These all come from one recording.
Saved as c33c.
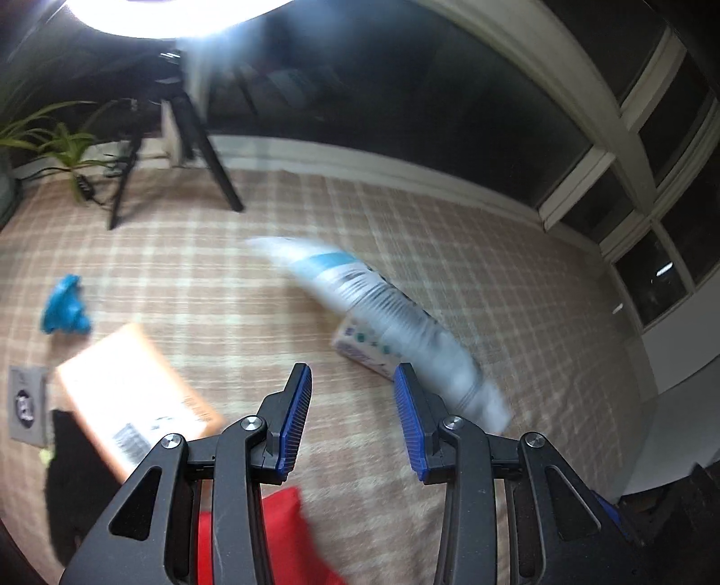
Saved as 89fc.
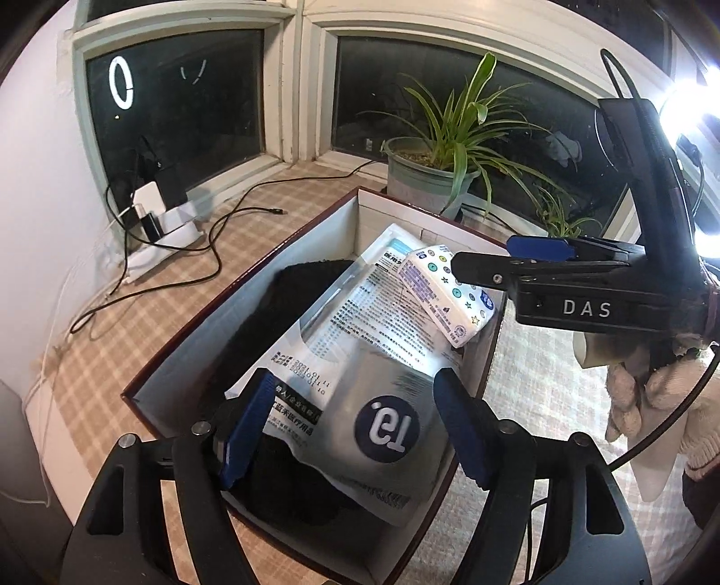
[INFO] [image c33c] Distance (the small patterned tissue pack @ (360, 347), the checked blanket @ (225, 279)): 146 mm.
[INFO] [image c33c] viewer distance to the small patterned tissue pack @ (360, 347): 236 mm.
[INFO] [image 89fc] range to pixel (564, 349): 295 mm.
